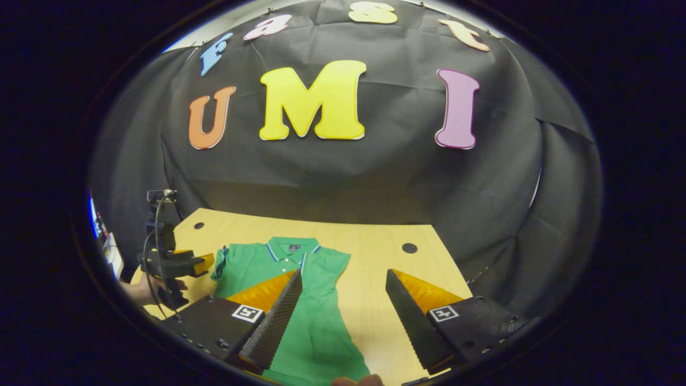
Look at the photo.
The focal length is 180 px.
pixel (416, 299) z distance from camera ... 86 millimeters
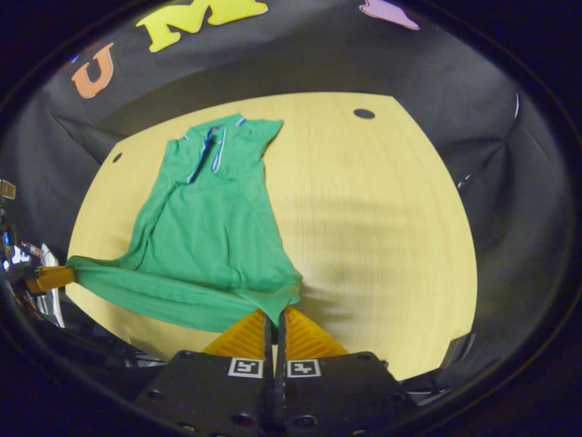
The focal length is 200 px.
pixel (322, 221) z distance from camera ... 275 millimeters
